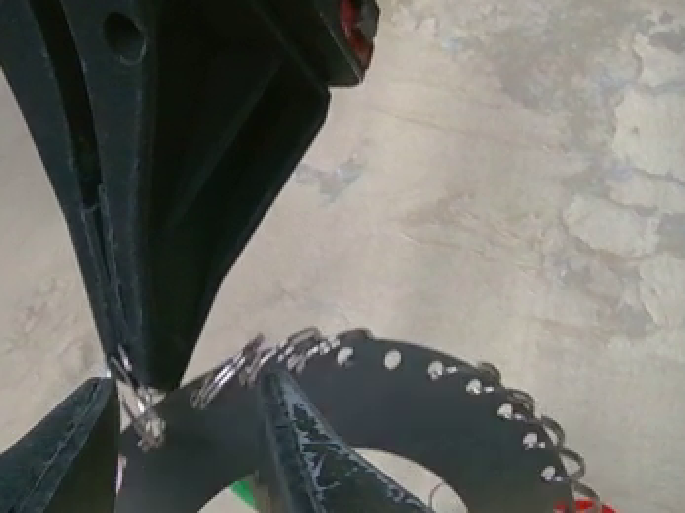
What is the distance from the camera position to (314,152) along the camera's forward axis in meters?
0.458

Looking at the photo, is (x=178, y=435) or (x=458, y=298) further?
(x=458, y=298)

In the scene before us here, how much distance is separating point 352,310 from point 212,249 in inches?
7.20

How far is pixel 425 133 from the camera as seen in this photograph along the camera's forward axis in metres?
0.437

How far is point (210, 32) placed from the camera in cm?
17.9

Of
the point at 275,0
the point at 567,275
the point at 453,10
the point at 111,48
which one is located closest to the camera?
the point at 111,48

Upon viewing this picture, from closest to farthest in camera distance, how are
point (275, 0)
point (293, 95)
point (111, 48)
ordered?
1. point (111, 48)
2. point (275, 0)
3. point (293, 95)

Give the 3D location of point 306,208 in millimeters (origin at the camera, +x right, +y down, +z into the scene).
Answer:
(-19, -24, 428)

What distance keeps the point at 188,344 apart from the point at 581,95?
28.5cm

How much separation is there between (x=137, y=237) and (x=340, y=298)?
0.707 ft

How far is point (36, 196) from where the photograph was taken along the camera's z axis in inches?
21.16

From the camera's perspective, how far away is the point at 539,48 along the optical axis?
1.484 feet

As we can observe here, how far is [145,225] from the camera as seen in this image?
166 mm

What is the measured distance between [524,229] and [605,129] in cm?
6.5

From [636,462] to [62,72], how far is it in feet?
0.706

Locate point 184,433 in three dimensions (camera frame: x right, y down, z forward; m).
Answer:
(-0.034, 0.037, 0.177)

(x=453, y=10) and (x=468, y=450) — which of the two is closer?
(x=468, y=450)

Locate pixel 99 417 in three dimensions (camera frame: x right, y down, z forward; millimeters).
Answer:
(-34, 23, 117)

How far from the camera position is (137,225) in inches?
6.48

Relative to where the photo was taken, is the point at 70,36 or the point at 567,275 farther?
the point at 567,275

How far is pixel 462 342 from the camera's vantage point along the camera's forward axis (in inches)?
13.24

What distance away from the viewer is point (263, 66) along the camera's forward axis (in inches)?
7.14

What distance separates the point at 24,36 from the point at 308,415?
0.298ft
